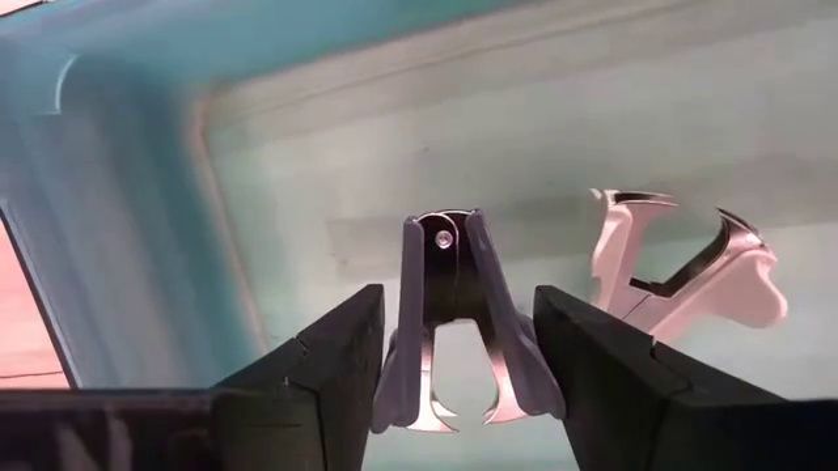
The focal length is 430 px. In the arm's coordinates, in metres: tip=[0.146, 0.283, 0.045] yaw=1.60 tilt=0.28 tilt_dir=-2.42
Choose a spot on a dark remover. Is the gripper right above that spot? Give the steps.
Dark remover: at (451, 285)
Where the gripper would land: (461, 313)
Error right in the image ≈ -0.003 m
Error up in the image ≈ 0.007 m
Image right, in the arm's axes = (cos(yaw), sin(yaw)) = (cos(1.60), sin(1.60)) = (-0.029, 1.000)
Image up, in the arm's axes = (-sin(yaw), cos(yaw)) = (-1.000, -0.029)
Move = error right * image right + error up * image up = -0.003 * (-0.029, 1.000) + 0.007 * (-1.000, -0.029) = (-0.007, -0.003) m
Goal = tip + move = (0.146, 0.283) + (-0.007, -0.003) = (0.139, 0.280) m
Length of the move = sqrt((-0.007)^2 + (-0.003)^2) = 0.008 m
Lined up (within 0.02 m)? 0.008 < 0.02, so yes
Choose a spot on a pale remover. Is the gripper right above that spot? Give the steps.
Pale remover: at (685, 272)
Where the gripper would land: (461, 313)
Error right in the image ≈ 0.063 m
Error up in the image ≈ 0.007 m
Image right, in the arm's axes = (cos(yaw), sin(yaw)) = (cos(1.60), sin(1.60)) = (-0.029, 1.000)
Image up, in the arm's axes = (-sin(yaw), cos(yaw)) = (-1.000, -0.029)
Move = error right * image right + error up * image up = 0.063 * (-0.029, 1.000) + 0.007 * (-1.000, -0.029) = (-0.009, 0.063) m
Goal = tip + move = (0.146, 0.283) + (-0.009, 0.063) = (0.137, 0.346) m
Length of the move = sqrt((-0.009)^2 + 0.063^2) = 0.064 m
Lined up (within 0.02 m)? 0.064 >= 0.02, so no
